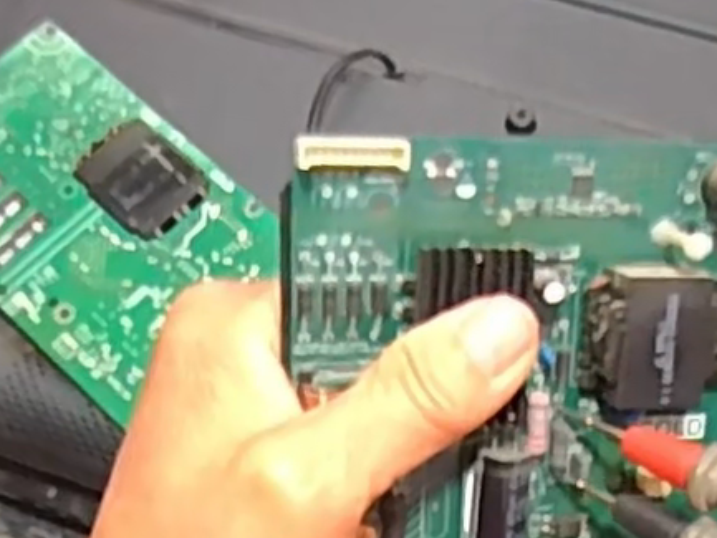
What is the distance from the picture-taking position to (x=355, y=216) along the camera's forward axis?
9.26 inches

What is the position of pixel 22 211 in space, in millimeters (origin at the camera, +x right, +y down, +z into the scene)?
(-138, -22, 478)

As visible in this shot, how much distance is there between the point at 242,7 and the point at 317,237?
33.4 centimetres

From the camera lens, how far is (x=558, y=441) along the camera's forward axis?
0.832 ft

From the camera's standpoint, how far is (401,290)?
0.24 meters

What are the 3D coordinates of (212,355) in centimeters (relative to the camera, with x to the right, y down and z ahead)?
(-2.9, 1.9, 23.2)

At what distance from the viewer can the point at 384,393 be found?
0.21m

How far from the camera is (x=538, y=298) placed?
235 millimetres

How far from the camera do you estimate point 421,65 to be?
0.51 meters

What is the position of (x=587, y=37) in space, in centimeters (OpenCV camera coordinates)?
(10.7, -10.5, 51.3)

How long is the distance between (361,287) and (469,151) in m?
0.04

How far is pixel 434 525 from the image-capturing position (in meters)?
0.25

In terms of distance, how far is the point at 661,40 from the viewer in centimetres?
51.1

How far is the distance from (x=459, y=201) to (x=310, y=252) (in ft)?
0.11

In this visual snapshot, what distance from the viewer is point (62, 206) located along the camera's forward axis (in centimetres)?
47.5
